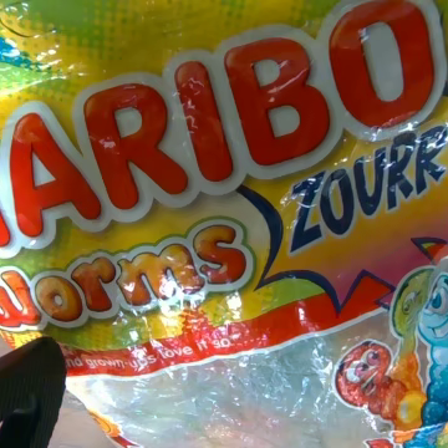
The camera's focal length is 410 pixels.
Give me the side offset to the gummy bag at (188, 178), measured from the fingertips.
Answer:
1.3 cm to the left.
